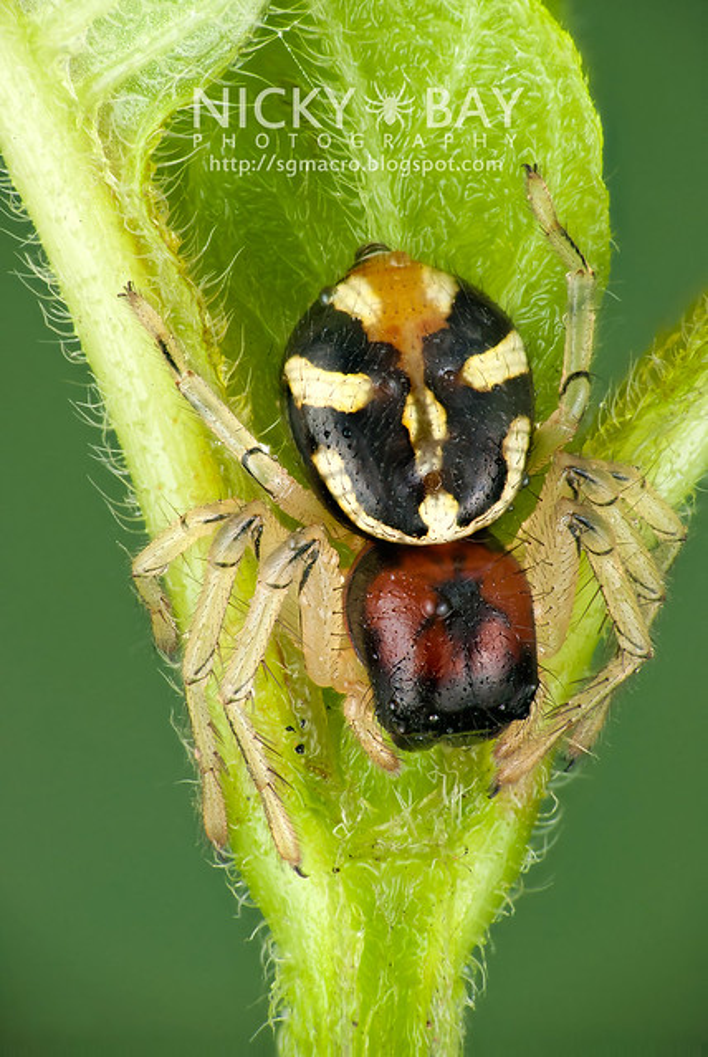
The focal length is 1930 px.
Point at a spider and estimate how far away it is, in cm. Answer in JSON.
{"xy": [416, 530], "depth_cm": 3.2}
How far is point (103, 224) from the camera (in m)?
0.028
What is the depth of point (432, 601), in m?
0.031
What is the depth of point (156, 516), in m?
0.028
